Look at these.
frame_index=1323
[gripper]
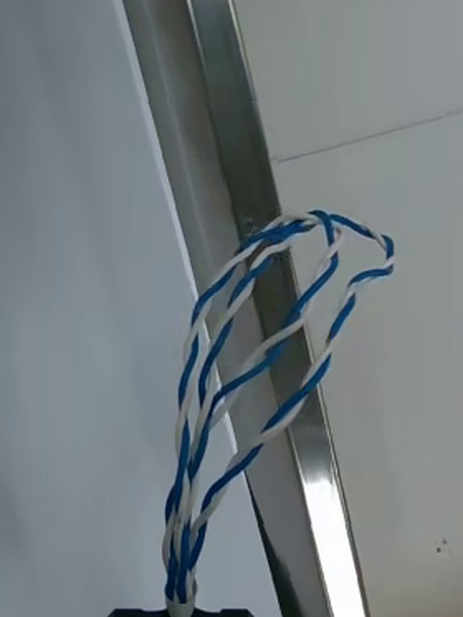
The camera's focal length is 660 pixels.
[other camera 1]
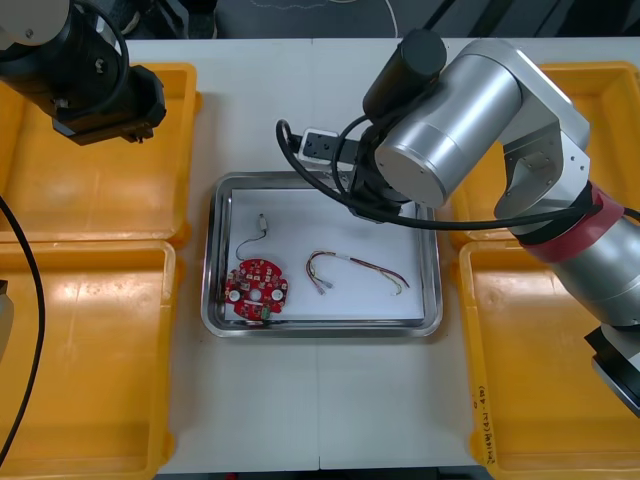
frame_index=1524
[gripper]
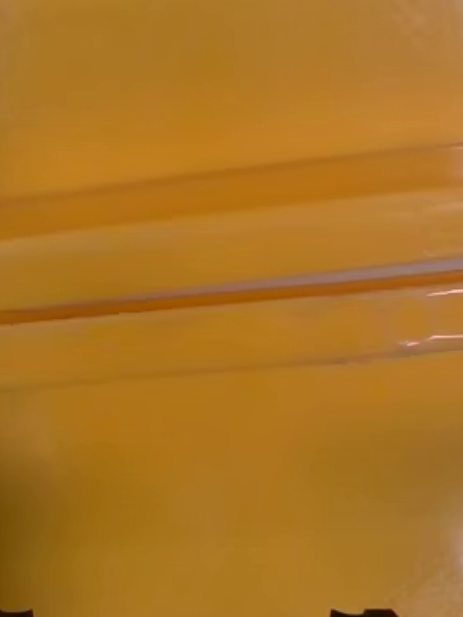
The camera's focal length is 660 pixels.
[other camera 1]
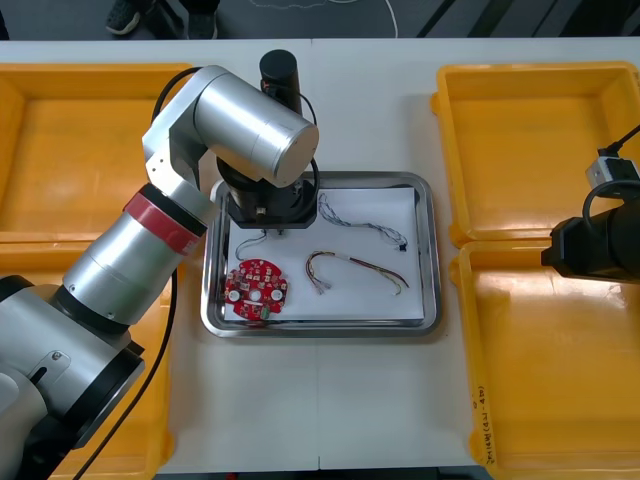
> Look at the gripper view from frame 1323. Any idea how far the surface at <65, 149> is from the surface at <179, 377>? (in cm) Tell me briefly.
Approximately 7.1 cm.
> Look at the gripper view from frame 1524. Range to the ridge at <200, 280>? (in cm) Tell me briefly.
Close to 13.8 cm.
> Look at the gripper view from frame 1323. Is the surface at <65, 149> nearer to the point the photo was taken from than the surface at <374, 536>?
yes
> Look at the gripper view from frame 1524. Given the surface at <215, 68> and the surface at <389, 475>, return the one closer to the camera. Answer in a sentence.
The surface at <215, 68> is closest.
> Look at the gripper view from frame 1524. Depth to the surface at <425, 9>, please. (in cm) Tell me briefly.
18.6 cm or so.
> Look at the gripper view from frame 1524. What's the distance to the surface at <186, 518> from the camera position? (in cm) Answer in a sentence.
It's roughly 22.3 cm from the lens.
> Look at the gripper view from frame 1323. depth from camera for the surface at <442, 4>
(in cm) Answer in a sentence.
I'd estimate 19.9 cm.
